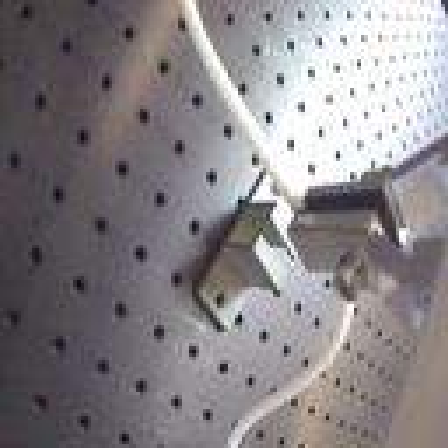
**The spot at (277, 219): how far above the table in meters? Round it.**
0.03 m

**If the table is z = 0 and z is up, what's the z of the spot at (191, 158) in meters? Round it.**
0.00 m

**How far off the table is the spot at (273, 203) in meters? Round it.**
0.03 m

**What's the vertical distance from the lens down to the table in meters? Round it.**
0.18 m

